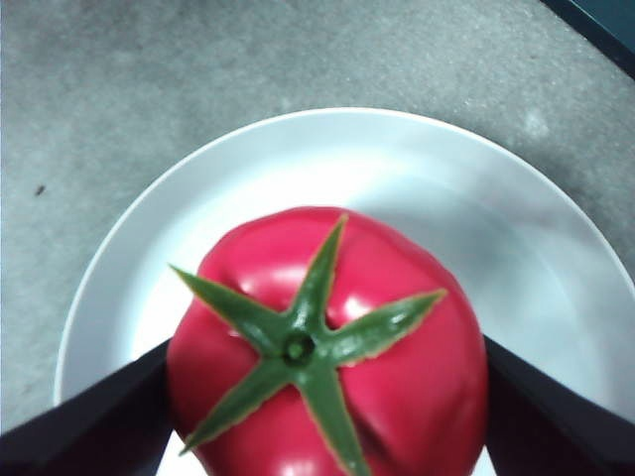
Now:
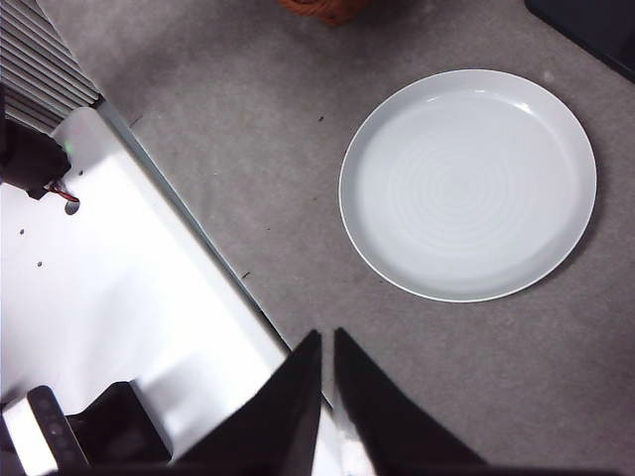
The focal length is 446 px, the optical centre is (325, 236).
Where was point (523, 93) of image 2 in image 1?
[485, 172]
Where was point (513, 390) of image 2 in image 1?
out of view
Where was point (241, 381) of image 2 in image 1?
out of view
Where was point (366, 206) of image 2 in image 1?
hidden
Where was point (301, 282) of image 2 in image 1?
out of view
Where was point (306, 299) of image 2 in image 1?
out of view
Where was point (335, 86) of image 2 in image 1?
[70, 115]
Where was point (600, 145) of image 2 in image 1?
out of view
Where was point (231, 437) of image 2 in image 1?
on the gripper
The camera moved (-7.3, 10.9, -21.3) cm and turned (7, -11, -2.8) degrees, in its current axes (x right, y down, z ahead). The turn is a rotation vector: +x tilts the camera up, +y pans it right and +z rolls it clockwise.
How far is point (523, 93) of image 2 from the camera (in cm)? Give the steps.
Match in image 1: (485, 172)
Lens distortion: small
Corrected for the turn = (485, 172) rotated by (-7, 11, 2.8) degrees = (590, 234)
Shift in y = 234 - 93 = 141 px
Pixels from centre = 234 - 236 = -2 px
Depth = (focal length · move down - pixels from centre · move ahead) / shift = (446 · 10.9 - (-2) · (-21.3)) / 141 = (4861.4 - 42.6) / 141 = 4818.8 / 141 = 34.2 cm
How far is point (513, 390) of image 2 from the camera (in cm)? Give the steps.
Match in image 1: out of view, so can't triangulate
Estimated depth ≈ 30.9 cm
